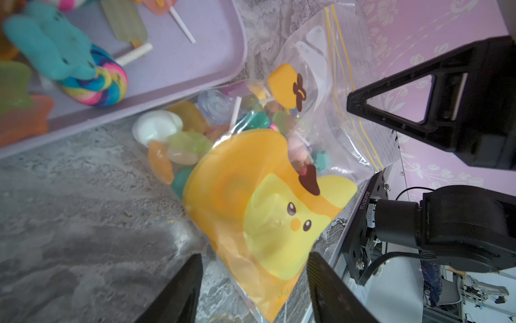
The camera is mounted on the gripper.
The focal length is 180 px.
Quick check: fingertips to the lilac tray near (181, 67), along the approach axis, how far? 2.5 inches
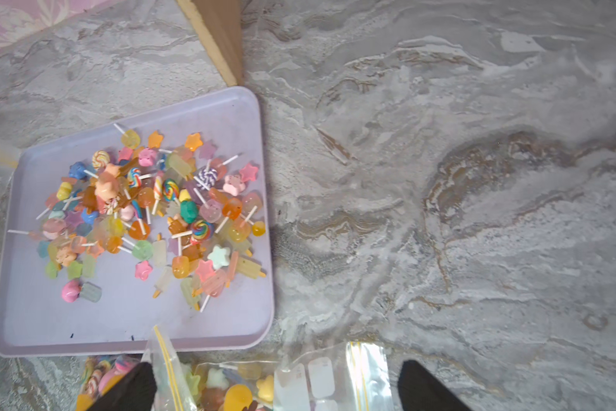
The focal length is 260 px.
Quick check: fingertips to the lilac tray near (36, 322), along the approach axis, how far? 7.2 inches
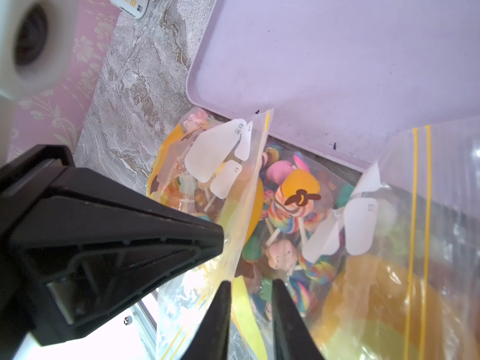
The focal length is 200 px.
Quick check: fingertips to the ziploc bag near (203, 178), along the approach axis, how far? 3.0 inches
